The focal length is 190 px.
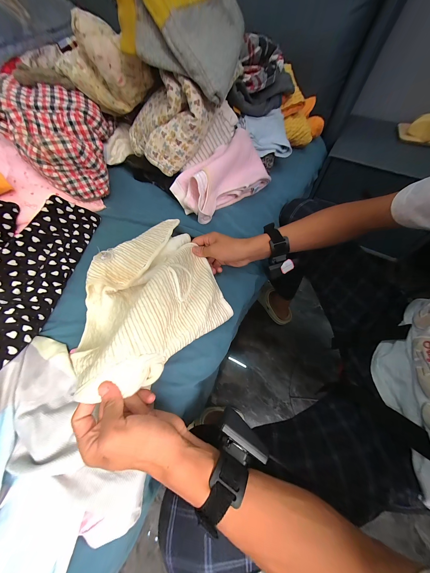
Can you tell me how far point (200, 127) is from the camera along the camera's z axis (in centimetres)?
44.0

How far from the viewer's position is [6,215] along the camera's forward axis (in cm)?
41.8

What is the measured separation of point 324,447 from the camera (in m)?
0.288

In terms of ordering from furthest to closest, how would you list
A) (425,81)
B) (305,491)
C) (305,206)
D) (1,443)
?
(425,81)
(305,206)
(1,443)
(305,491)

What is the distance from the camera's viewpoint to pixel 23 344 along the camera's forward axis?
12.31 inches

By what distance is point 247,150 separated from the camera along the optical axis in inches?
20.93

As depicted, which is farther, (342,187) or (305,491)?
(342,187)

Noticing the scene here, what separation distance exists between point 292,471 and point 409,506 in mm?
213

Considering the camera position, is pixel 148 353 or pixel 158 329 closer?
pixel 148 353

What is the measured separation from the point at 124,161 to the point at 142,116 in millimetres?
154

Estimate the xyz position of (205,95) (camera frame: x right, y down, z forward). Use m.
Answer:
(-0.020, -0.417, 0.412)

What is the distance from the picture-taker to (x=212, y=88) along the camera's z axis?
1.267ft

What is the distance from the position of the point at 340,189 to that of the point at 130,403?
984 mm

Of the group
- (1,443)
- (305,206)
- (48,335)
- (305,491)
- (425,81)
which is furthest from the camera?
(425,81)

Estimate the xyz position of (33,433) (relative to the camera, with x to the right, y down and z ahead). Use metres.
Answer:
(-0.238, 0.193, 0.248)

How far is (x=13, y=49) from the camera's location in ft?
2.294

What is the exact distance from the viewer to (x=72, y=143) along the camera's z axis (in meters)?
0.429

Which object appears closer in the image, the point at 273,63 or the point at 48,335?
the point at 48,335

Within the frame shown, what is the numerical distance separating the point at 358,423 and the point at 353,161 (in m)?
0.838

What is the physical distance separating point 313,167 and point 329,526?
3.140 feet

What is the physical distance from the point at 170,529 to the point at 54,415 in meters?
0.203

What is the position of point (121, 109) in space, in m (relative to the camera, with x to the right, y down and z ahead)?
(-0.256, -0.487, 0.518)

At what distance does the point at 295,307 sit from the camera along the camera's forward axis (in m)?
0.956
